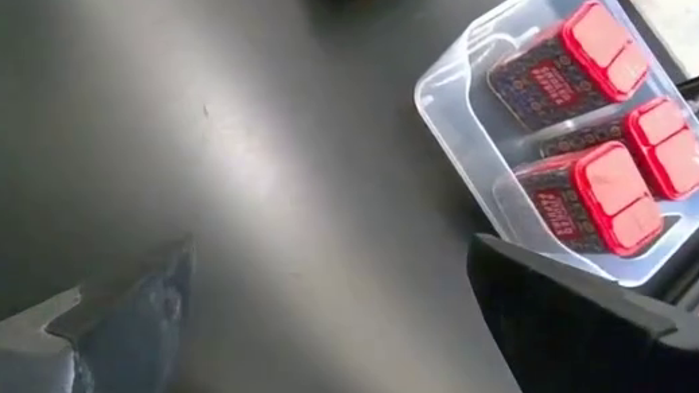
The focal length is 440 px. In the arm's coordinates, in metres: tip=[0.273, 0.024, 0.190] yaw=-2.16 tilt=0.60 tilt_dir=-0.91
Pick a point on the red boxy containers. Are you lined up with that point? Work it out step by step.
Red boxy containers: pixel (591, 179)
Where the gripper would land if lowered straight down: (248, 259)
Offset right in the picture ≈ 0.202 m
Offset up in the picture ≈ 0.049 m
Picture right, in the arm's axes = (cos(yaw), sin(yaw)) = (cos(-2.16), sin(-2.16)) = (-0.556, -0.831)
Picture up, in the arm's axes = (-sin(yaw), cos(yaw)) = (0.831, -0.556)
Move = offset right × picture right + offset up × picture up = 0.202 × (-0.556, -0.831) + 0.049 × (0.831, -0.556) = (-0.072, -0.195) m
Goal = tip + move = (0.273, 0.024) + (-0.072, -0.195) = (0.201, -0.171) m
Length of the move = √((-0.072)² + (-0.195)²) = 0.208 m
Lined up (within 0.02 m)? 0.208 ≥ 0.02, so no
